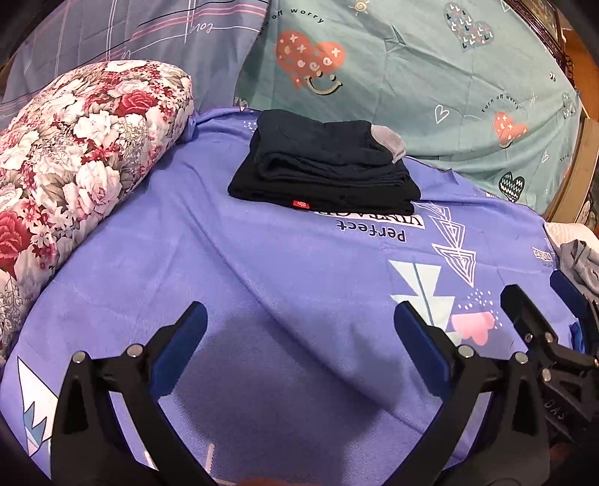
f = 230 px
Input: Find the grey cuff. Give the pixel, then the depth in centimeters.
Output: <389, 140>, 30.9 cm
Input: What depth does the camera see the purple sheet @ <262, 284> at?
Output: About 21.0 cm
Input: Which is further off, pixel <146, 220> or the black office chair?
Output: No black office chair in view
Input: For this image, determine the depth of the small red tag.
Output: About 28.5 cm
